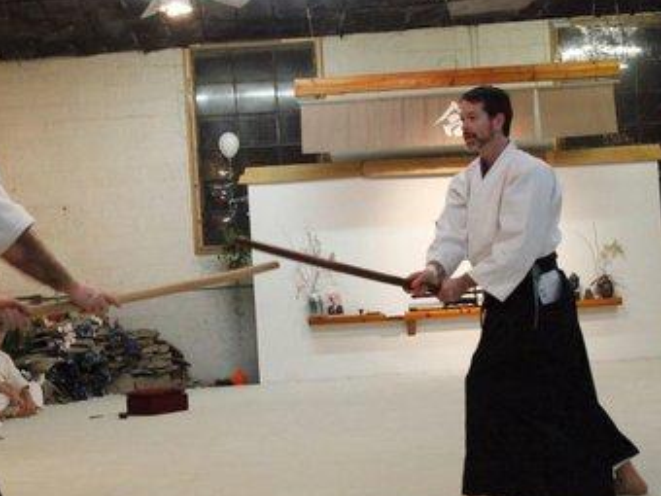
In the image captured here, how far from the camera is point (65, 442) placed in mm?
5935

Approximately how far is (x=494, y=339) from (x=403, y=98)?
6.93m

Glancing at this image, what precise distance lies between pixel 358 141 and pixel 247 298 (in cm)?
223

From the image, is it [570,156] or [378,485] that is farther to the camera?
[570,156]

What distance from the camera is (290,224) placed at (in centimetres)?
1004

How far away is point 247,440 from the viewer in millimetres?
5531

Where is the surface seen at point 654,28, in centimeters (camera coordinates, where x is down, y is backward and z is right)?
(-240, -1129, 354)

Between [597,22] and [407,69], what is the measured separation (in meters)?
2.12

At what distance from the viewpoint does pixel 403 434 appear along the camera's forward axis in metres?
5.36

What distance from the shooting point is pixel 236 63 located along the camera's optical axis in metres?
11.2

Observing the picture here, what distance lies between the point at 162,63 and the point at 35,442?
19.3 feet

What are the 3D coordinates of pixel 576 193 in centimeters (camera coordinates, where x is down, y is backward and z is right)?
(-54, -1024, 246)

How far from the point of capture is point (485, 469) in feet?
10.1

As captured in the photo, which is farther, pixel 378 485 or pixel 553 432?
pixel 378 485

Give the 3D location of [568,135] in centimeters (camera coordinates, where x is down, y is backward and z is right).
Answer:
(-109, -998, 231)

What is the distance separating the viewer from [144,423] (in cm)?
680

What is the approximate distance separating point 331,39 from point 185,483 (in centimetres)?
772

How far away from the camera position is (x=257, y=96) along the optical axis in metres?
11.1

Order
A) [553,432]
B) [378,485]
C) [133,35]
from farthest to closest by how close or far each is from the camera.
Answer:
1. [133,35]
2. [378,485]
3. [553,432]

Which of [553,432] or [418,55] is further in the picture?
[418,55]

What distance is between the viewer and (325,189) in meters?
10.1

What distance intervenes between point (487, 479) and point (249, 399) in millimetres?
5291

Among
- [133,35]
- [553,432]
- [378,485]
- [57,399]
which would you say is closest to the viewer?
[553,432]
